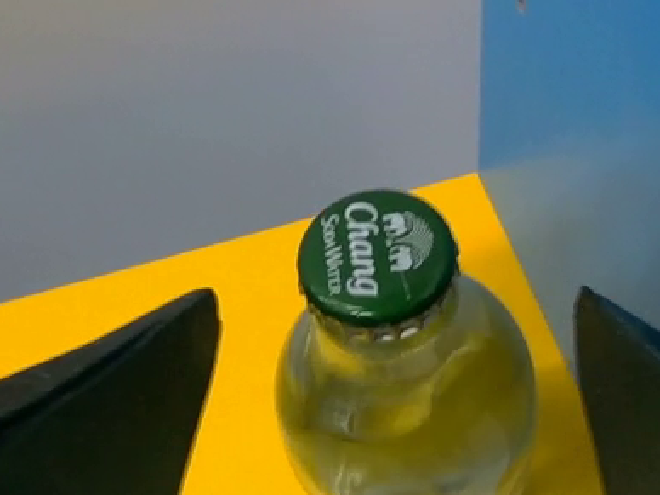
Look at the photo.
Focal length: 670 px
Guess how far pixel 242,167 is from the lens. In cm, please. Maybe 41.8 centimeters.
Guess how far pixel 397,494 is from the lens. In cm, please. Maybe 13.6 centimeters.
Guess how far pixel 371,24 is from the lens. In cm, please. Maybe 34.9 centimeters.
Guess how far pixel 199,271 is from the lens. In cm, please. Maybe 30.8 centimeters.
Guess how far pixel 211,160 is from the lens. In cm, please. Maybe 41.0 centimeters.
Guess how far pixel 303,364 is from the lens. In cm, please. Maybe 14.0 centimeters.
